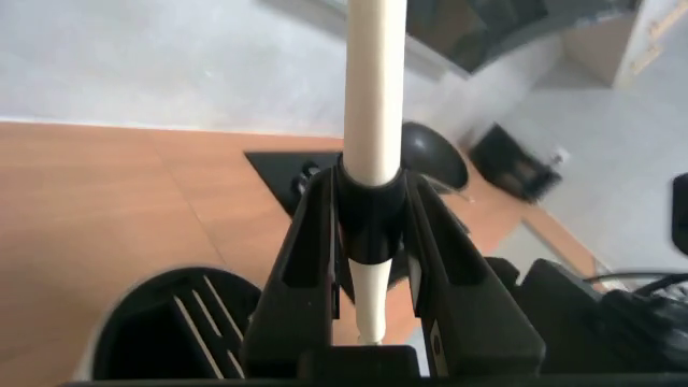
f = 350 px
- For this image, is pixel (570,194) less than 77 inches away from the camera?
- yes
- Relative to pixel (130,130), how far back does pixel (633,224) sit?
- about 28.0 inches
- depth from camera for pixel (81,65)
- about 20.5 inches
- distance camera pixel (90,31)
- about 19.7 inches
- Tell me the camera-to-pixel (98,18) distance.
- about 19.6 inches
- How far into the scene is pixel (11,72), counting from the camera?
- about 18.7 inches
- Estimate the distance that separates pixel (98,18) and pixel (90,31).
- about 0.9 inches
